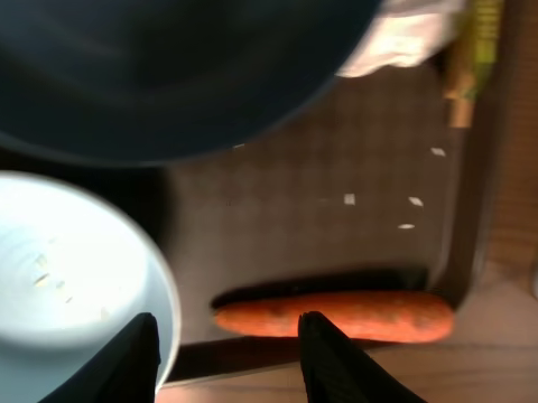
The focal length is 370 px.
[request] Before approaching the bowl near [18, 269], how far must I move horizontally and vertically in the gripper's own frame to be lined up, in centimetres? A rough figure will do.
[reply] 10 centimetres left / 3 centimetres down
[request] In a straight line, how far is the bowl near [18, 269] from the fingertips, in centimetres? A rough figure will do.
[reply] around 12 centimetres
